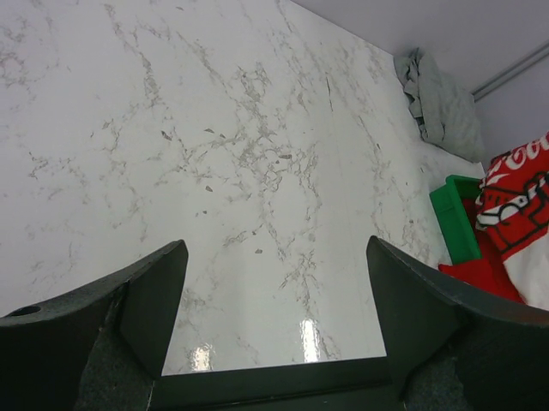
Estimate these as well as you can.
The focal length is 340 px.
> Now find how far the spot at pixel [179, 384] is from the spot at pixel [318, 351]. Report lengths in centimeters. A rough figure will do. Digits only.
18
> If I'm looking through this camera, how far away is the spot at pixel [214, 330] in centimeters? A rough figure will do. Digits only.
37
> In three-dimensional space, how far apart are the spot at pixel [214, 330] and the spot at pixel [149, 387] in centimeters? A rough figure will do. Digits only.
28
